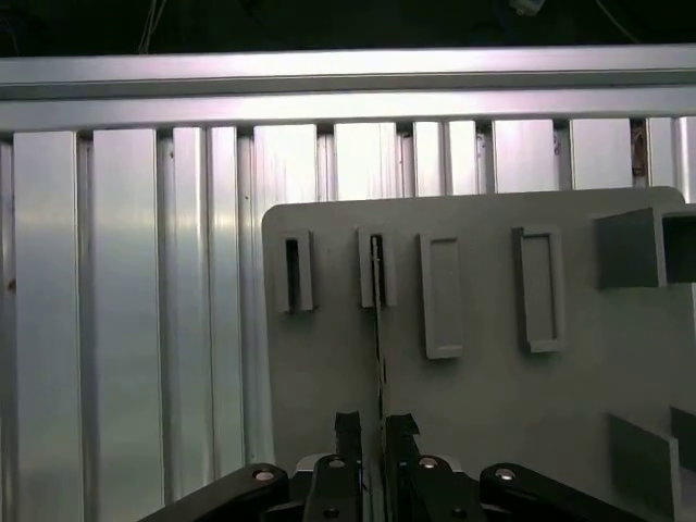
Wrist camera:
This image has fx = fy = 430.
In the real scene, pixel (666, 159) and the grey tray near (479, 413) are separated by 161 millimeters, point to point.
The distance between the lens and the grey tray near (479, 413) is 205 millimeters.
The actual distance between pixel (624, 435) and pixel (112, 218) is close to 264 millimeters.
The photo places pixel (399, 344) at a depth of 204 millimeters.
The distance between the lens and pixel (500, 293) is 205 millimeters.
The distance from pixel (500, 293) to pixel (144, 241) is 176 millimeters.
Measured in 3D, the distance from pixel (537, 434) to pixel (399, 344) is 80 millimeters.
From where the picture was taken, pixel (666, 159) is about 217 millimeters away.
